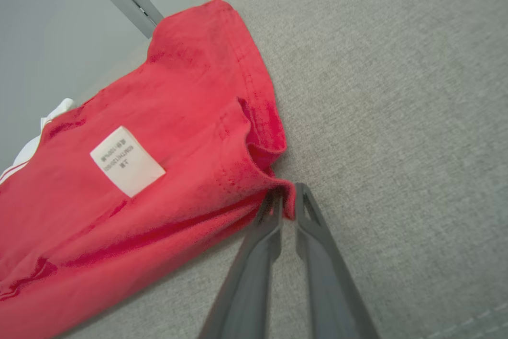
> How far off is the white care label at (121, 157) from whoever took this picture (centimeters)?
I'd estimate 12.2 centimeters.
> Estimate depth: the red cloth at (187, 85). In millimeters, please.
175 millimeters or so.
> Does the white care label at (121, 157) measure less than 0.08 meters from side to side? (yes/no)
Yes
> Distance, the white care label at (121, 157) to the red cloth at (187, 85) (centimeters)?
Just about 7.9 centimeters.
